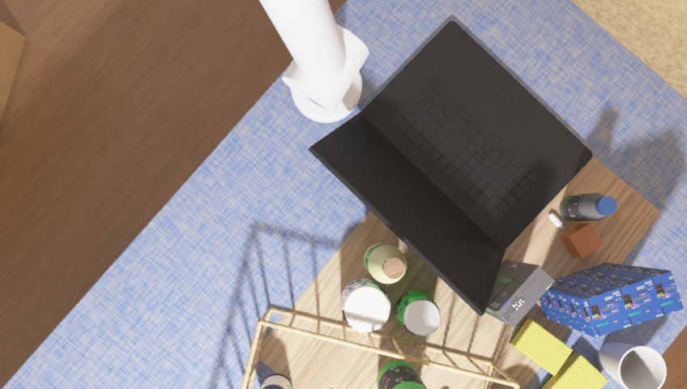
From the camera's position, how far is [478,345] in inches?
42.91

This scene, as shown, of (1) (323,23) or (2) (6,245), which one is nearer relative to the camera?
(1) (323,23)

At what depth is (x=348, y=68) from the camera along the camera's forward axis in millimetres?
924

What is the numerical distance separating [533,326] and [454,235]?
22.5 centimetres

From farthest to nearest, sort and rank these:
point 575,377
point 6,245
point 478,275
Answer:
point 6,245 → point 575,377 → point 478,275

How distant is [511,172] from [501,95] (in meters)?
0.141

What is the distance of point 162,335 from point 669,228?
0.934 meters

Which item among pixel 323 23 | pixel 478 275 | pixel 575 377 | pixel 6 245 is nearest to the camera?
pixel 323 23

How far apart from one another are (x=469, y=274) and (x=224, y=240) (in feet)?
1.426

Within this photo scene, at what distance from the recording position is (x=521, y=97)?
110.4 centimetres

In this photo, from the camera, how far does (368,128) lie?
106.5 centimetres

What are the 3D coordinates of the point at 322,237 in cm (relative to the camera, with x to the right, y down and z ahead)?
(-3.7, 7.8, 109.5)

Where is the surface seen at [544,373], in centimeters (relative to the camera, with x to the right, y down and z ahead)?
(35.9, 32.0, 109.0)

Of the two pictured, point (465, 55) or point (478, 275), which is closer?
point (478, 275)

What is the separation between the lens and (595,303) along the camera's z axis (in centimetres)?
88.7

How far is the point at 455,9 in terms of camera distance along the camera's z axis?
112.4cm

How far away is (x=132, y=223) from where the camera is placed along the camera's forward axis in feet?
6.066

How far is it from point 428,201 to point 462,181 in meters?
0.102

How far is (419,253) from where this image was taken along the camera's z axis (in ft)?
2.967

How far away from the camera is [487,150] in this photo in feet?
3.598

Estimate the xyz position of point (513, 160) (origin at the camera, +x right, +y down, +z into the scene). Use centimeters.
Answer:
(30.6, -6.2, 109.7)

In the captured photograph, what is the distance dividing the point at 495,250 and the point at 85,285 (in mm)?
1310
